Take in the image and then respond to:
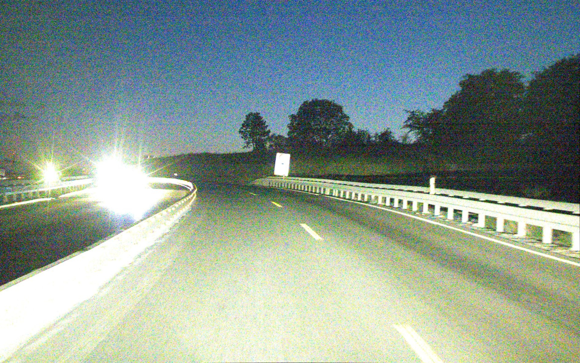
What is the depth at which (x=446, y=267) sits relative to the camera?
16.3 m

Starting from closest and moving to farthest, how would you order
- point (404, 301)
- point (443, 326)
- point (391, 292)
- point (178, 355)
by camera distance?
point (178, 355), point (443, 326), point (404, 301), point (391, 292)

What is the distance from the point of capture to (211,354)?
27.5 feet

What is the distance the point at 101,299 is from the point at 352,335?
3553mm

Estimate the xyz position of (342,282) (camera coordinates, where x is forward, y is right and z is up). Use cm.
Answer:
(1390, 73, -139)

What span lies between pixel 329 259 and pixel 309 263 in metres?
0.81

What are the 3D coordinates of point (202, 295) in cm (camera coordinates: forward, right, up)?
(1223, -102, -138)

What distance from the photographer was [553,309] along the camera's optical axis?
455 inches

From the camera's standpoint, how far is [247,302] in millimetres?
11644

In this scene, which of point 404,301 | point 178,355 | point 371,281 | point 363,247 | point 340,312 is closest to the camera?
point 178,355

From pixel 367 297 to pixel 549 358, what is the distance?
3.93 m

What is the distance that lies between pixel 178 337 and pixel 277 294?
3357 millimetres

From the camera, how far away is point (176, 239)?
21486mm

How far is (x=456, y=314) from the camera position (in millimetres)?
11011

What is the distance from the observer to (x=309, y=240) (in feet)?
71.1

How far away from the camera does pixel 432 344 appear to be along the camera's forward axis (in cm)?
914

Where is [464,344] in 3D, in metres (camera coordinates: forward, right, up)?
(9.16, 1.56, -1.46)

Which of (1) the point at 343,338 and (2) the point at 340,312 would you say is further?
(2) the point at 340,312

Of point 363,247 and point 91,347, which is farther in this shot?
point 363,247

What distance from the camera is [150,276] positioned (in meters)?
14.4

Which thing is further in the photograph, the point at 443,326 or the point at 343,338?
the point at 443,326

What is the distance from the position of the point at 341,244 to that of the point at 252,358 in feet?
40.1

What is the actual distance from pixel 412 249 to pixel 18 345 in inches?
498
